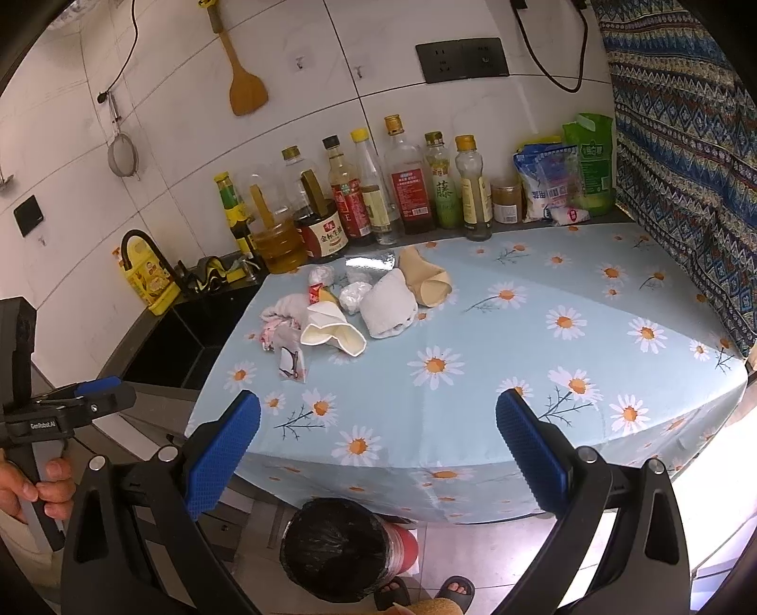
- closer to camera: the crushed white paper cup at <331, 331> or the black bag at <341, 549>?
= crushed white paper cup
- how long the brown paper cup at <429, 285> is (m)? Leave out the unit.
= 0.094
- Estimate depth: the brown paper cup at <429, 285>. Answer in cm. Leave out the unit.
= 39.0
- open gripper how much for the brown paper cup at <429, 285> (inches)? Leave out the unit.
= 2.0
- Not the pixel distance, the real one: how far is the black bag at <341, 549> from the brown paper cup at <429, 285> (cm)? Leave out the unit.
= 66.0
